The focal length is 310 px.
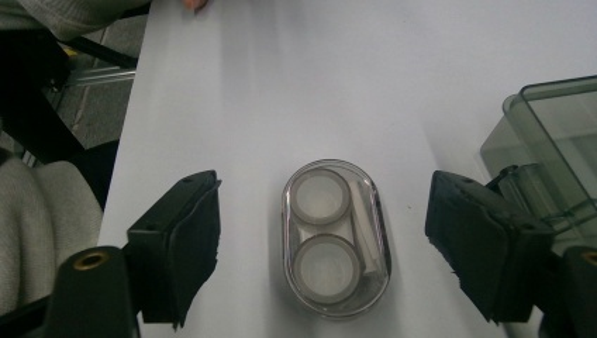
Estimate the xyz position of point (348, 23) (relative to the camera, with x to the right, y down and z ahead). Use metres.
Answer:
(0.034, -0.098, 0.205)

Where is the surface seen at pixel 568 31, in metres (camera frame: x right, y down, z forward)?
(0.163, -0.083, 0.184)

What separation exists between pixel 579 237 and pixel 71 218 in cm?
30.6

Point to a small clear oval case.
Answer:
(334, 238)

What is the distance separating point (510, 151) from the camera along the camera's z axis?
0.405ft

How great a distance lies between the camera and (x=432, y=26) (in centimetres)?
19.7

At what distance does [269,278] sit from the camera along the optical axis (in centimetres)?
13.1

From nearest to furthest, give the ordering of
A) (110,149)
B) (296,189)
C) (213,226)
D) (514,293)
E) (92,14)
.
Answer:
(514,293)
(213,226)
(296,189)
(92,14)
(110,149)

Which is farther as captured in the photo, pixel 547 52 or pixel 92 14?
pixel 92 14

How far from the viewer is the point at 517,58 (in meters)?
0.177

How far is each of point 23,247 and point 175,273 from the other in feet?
0.711

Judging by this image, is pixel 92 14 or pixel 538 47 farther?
pixel 92 14

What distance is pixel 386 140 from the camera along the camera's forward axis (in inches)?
6.24

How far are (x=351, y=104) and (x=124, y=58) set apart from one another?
1.308m

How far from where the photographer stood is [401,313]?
0.120 meters

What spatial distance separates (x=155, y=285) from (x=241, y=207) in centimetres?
8.3

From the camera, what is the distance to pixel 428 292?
122mm

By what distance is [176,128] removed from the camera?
0.577ft
